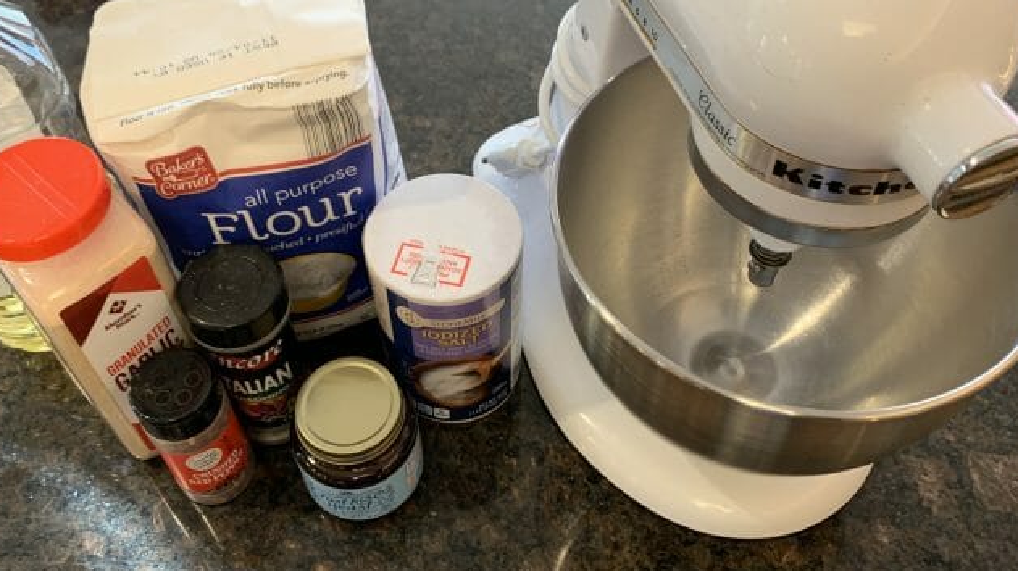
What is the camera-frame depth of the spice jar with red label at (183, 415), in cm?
56.1
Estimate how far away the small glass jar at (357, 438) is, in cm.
57.7
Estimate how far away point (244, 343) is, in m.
0.56
